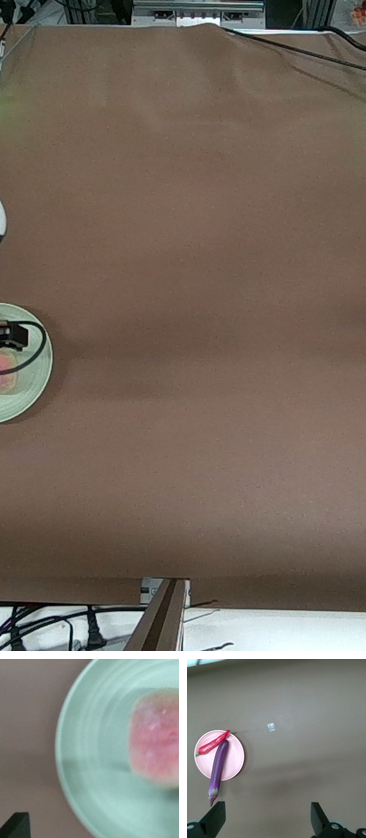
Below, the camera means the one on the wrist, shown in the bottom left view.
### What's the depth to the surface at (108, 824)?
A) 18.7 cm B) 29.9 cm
B) 29.9 cm

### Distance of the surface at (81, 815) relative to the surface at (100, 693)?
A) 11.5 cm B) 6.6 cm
A) 11.5 cm

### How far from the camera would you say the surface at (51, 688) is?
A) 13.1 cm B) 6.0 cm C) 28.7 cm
C) 28.7 cm

